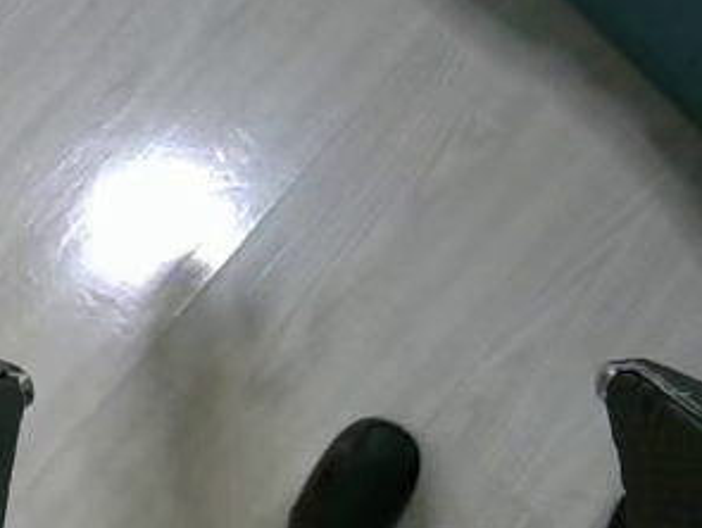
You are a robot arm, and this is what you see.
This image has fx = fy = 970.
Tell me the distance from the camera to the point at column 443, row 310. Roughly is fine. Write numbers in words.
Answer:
seventy-one centimetres
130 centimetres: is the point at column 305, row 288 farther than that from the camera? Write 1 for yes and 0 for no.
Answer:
0
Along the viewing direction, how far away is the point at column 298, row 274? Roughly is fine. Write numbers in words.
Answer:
seventy centimetres
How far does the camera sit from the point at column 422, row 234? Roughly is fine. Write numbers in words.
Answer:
seventy-one centimetres
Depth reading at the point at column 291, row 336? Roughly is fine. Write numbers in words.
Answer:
seventy centimetres
